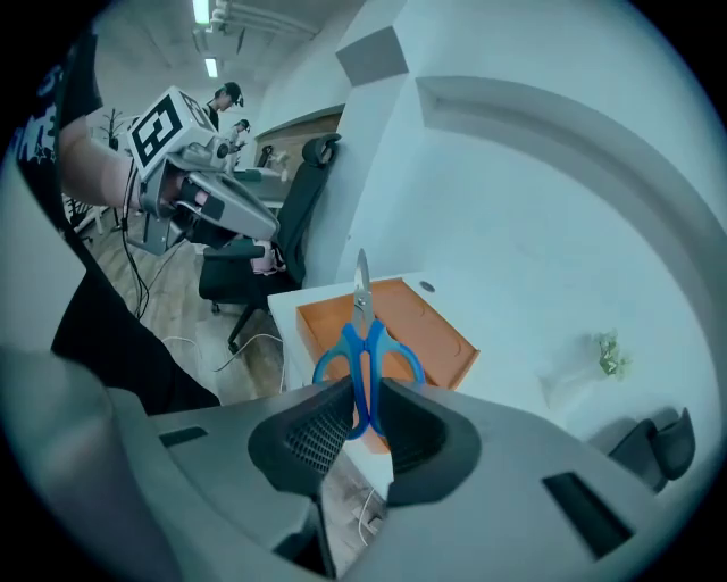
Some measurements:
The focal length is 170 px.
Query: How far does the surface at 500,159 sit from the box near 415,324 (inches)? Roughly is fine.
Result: About 27 inches, straight-line.
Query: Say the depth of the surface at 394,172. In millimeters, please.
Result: 691 millimeters.
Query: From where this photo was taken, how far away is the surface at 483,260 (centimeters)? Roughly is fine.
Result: Roughly 57 centimeters.
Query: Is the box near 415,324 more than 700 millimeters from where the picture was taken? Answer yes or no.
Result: No
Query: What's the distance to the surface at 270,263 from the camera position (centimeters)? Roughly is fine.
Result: 92 centimeters from the camera.
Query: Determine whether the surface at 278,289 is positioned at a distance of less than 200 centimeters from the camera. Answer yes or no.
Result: Yes
